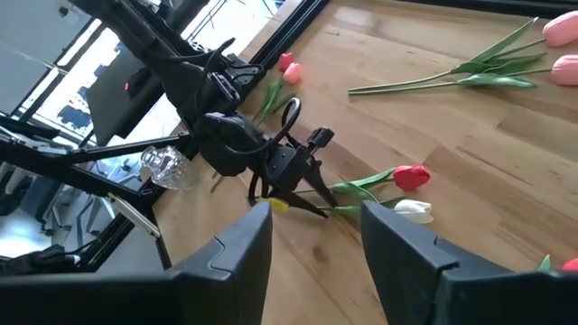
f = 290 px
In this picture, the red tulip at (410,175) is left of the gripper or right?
Right
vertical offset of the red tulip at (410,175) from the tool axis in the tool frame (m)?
0.097 metres down
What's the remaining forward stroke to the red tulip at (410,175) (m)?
Approximately 0.263 metres
